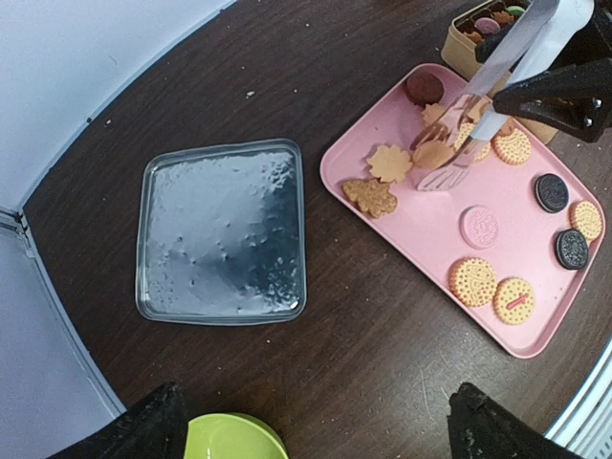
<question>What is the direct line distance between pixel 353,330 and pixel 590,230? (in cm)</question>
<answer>30.0 centimetres.</answer>
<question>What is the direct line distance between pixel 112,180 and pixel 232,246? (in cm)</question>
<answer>19.7 centimetres.</answer>
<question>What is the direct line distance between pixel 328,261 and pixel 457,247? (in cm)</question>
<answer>13.0 centimetres.</answer>
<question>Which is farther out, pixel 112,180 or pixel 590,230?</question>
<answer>Pixel 112,180.</answer>
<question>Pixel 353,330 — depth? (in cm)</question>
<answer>29.4 centimetres.</answer>
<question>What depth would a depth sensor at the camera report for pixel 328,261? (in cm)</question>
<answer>31.0 centimetres.</answer>
